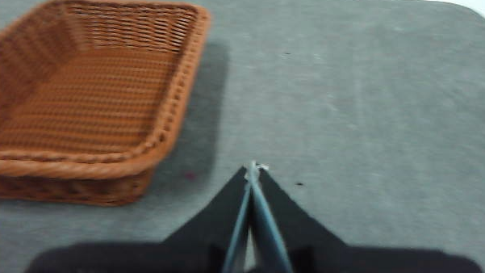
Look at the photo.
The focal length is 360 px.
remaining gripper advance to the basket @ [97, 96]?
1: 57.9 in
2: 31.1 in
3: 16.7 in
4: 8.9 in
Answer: 4: 8.9 in
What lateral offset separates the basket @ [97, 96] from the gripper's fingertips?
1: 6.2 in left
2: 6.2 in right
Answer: 1: 6.2 in left
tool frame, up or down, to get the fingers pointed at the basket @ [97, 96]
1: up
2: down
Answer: 2: down
